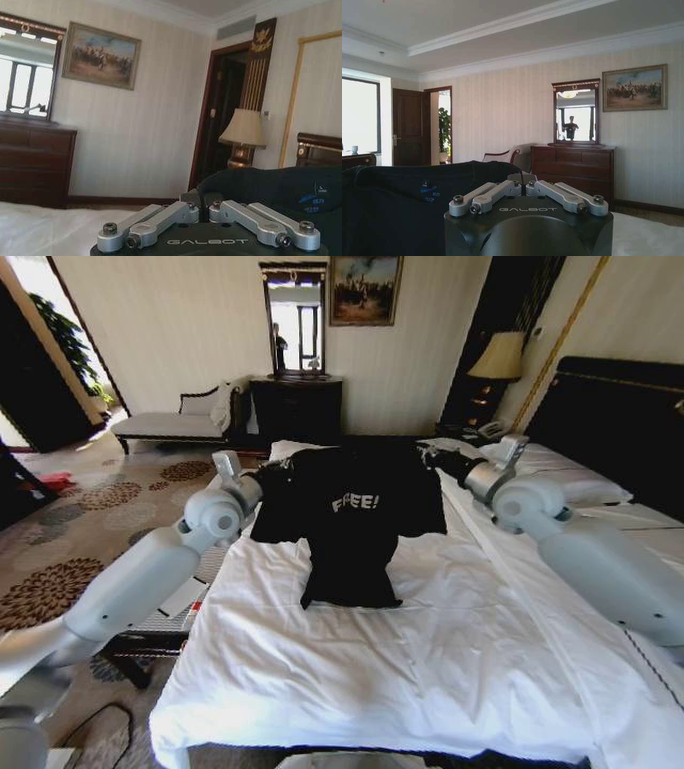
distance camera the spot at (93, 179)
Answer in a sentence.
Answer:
Measured from the camera, the spot at (93, 179) is 3.41m away.
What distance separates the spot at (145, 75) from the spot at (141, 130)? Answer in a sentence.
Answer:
The distance from the spot at (145, 75) to the spot at (141, 130) is 0.66m.
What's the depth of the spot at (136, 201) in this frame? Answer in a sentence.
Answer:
The spot at (136, 201) lies at roughly 3.60m from the camera.
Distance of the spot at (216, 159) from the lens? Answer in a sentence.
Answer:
The spot at (216, 159) is at a depth of 3.79m.
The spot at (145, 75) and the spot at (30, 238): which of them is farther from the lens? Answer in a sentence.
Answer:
Between the spot at (145, 75) and the spot at (30, 238), the one lying at greater depth is the spot at (145, 75).
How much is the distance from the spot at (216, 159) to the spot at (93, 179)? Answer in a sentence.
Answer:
The actual distance between the spot at (216, 159) and the spot at (93, 179) is close to 1.54m.
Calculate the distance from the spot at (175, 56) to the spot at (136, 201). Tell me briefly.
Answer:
Straight-line distance, the spot at (175, 56) to the spot at (136, 201): 1.86m.
